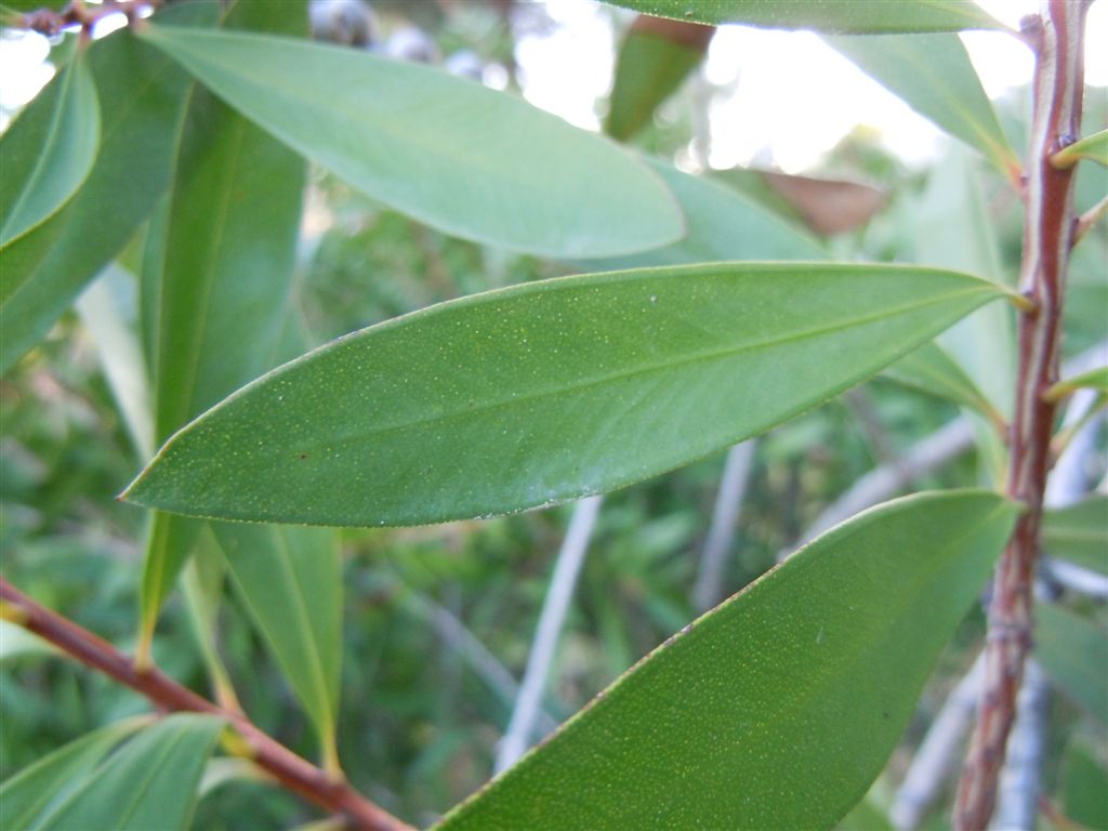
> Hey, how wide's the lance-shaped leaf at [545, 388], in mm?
16 mm
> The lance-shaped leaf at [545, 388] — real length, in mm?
69 mm
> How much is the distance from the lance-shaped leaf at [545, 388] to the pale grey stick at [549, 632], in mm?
109 mm
